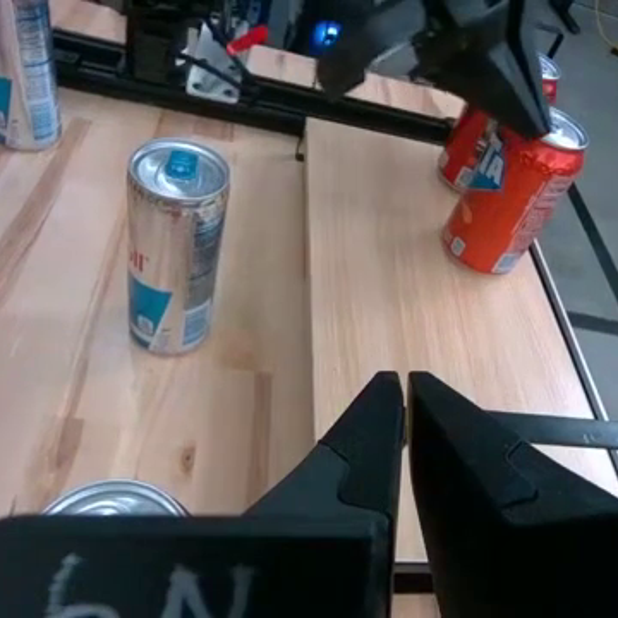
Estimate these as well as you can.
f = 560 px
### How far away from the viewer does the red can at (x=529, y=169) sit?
37.4cm

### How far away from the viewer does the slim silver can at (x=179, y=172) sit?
28.9cm

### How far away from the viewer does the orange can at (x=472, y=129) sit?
47.3cm

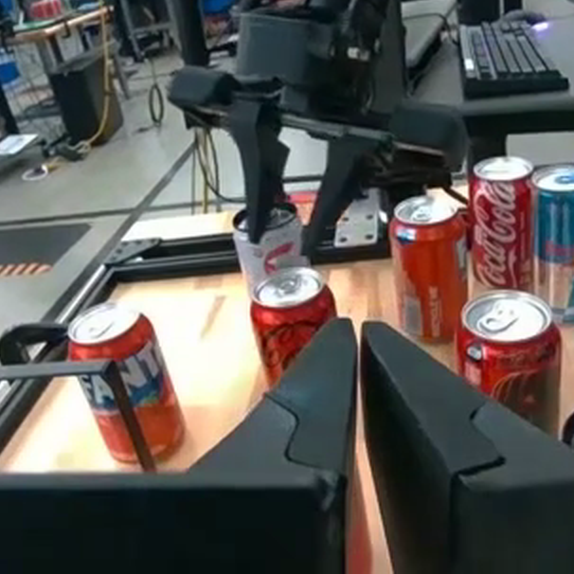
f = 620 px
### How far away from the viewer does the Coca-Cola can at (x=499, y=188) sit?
57.0cm

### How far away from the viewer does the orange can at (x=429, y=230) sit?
51.7cm

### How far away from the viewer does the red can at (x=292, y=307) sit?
43.8cm

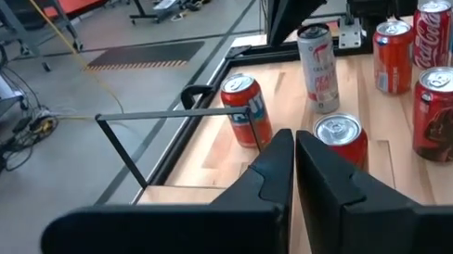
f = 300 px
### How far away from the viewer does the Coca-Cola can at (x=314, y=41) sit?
47.8cm

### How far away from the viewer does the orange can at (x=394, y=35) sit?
49.5cm

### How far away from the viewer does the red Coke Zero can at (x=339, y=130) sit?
33.8cm

